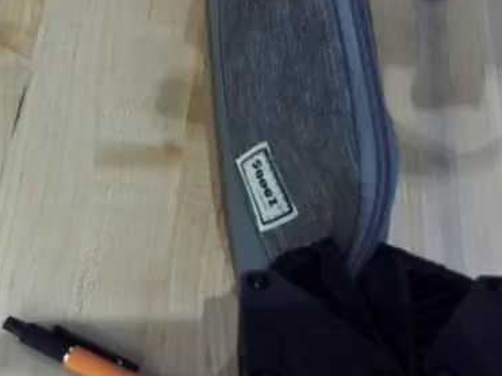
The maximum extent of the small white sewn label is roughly 3.7 centimetres.
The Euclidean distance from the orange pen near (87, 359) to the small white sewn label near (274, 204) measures 10.9 centimetres.
